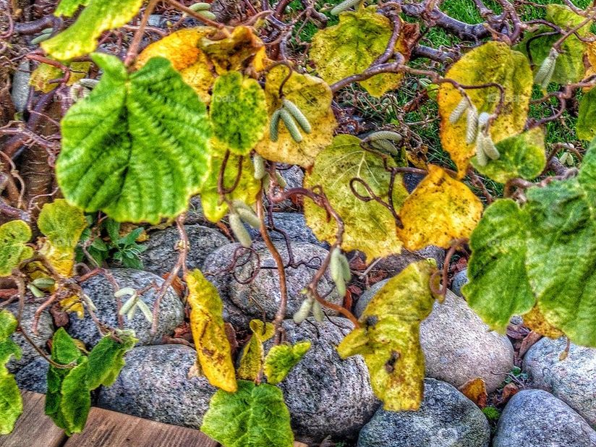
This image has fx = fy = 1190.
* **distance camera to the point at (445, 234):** 87cm
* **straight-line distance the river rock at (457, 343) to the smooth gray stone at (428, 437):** 14cm
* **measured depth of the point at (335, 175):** 91cm
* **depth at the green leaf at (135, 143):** 73cm
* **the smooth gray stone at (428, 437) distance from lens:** 122cm
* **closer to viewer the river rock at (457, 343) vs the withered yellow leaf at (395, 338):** The withered yellow leaf
